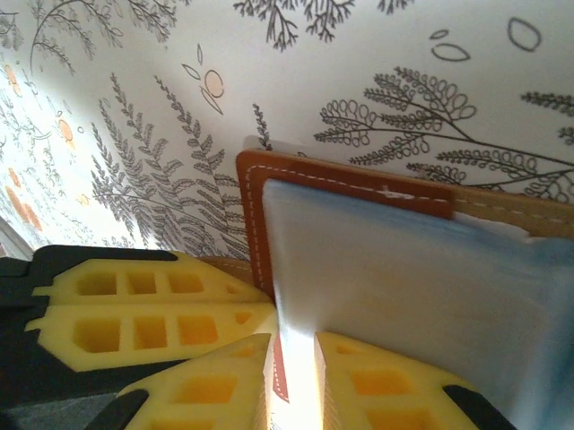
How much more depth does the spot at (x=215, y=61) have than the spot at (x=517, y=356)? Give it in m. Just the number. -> 0.028
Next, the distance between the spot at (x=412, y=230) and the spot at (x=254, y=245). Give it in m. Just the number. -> 0.053
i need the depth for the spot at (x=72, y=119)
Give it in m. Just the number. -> 0.169
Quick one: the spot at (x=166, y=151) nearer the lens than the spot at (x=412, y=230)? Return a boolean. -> False
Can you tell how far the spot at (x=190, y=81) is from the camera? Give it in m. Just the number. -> 0.102
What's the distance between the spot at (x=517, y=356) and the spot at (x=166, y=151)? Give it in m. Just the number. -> 0.118
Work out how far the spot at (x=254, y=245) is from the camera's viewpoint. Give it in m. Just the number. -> 0.108
